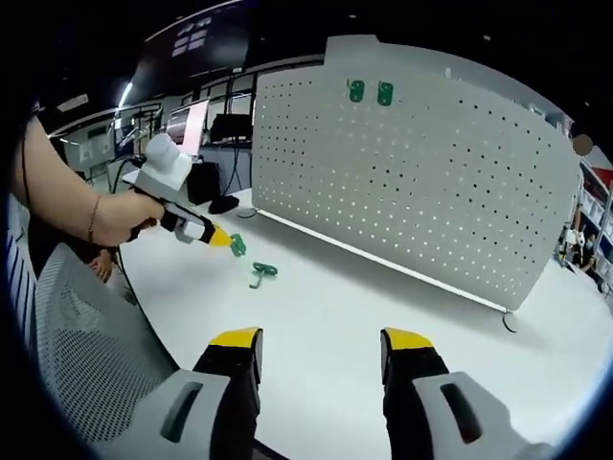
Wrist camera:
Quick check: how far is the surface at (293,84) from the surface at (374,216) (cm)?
The segment joining the surface at (293,84) and the surface at (374,216) has a length of 32.8 cm.
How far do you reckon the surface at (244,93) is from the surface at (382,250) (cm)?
The surface at (382,250) lies at a distance from the surface at (244,93) of about 507.6 cm.
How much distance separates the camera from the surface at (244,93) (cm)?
The estimated depth of the surface at (244,93) from the camera is 368.0 cm.
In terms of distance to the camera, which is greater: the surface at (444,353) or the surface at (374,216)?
Of the two, the surface at (444,353) and the surface at (374,216), the farther is the surface at (374,216).
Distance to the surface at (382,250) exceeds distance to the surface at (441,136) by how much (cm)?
The depth offset of the surface at (382,250) relative to the surface at (441,136) is 13.7 cm.
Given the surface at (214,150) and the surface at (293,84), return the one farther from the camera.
Of the surface at (214,150) and the surface at (293,84), the more distant from the viewpoint is the surface at (214,150).
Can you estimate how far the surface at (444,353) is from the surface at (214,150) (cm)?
The distance separating the surface at (214,150) and the surface at (444,353) is roughly 288.7 cm.
